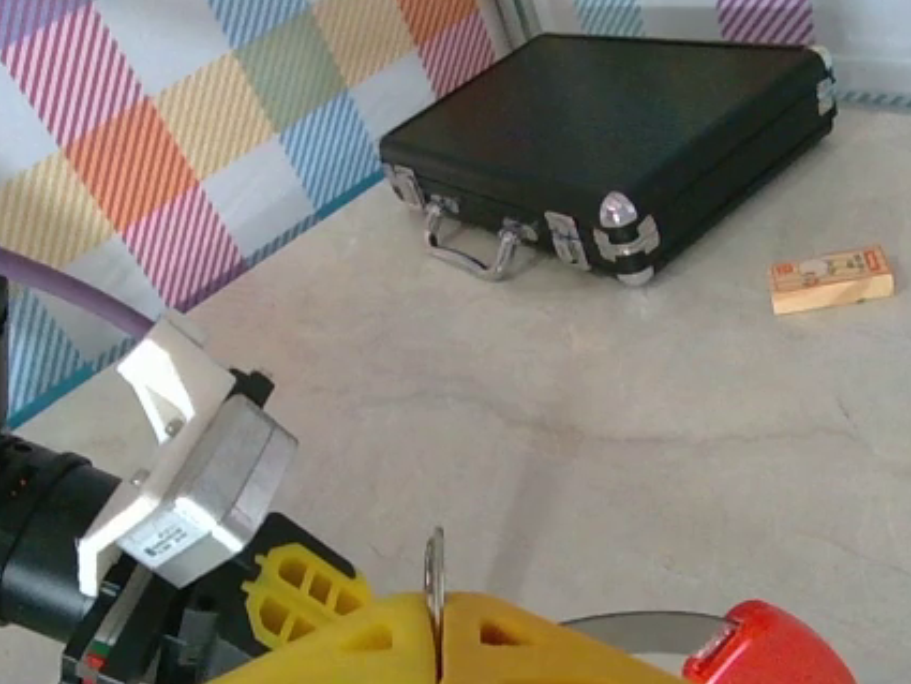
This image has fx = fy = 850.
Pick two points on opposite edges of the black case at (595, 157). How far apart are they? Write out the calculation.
Physical size: about 31.2 cm
Endpoints: (380, 151), (785, 164)
Apparent size = sqrt((785 - 380)^2 + (164 - 151)^2) = 405 px
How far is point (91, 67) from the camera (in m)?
0.700
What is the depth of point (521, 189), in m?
0.555
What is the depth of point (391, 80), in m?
0.858
